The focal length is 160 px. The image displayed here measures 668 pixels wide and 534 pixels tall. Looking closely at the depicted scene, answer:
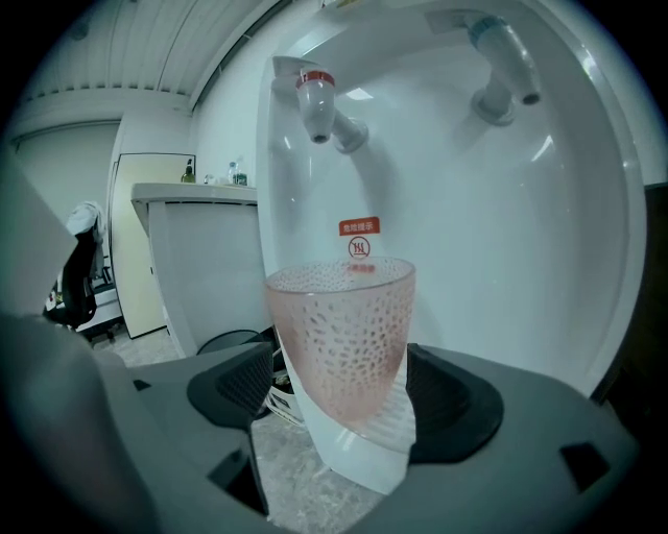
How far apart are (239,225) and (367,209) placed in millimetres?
562

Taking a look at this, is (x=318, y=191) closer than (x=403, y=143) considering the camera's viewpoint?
No

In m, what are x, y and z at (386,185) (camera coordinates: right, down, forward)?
(0.036, -0.057, 0.100)

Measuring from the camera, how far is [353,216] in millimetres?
117

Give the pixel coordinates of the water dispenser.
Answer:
[491,272]

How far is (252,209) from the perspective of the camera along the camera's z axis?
21.54 inches

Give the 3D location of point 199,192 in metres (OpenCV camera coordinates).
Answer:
(-0.415, -0.228, 0.371)

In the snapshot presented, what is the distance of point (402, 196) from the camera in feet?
0.32

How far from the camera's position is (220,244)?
1.542ft

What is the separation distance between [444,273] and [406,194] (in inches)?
2.27

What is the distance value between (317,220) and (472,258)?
0.12 metres

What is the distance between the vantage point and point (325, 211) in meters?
0.13

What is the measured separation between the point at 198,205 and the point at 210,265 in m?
0.20

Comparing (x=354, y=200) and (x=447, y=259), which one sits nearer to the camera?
(x=447, y=259)

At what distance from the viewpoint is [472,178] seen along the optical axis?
7.0cm

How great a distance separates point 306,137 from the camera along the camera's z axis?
122 mm

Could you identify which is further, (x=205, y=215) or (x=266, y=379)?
(x=205, y=215)

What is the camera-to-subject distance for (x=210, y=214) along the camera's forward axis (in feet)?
1.39
